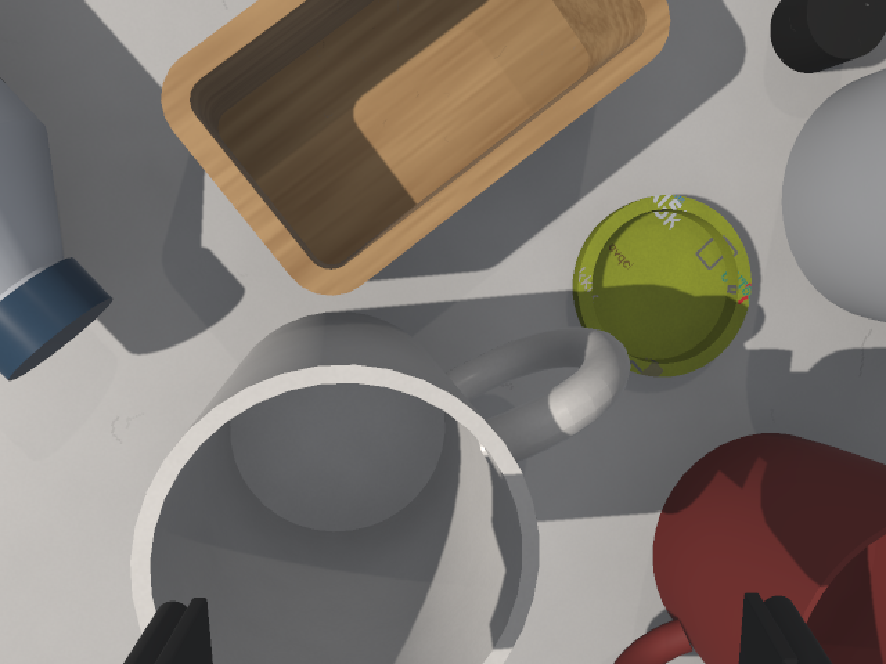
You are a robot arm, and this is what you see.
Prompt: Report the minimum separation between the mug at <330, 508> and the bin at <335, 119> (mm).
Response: about 8 mm

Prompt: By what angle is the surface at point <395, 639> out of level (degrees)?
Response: about 90 deg

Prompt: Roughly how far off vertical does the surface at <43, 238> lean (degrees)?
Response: about 18 deg

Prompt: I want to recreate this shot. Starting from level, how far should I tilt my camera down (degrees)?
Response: about 81 deg

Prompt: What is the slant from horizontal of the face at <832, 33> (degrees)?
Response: about 0 deg

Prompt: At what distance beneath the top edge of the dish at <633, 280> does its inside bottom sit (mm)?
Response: about 7 mm

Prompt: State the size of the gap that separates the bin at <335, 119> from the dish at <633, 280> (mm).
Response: about 31 mm

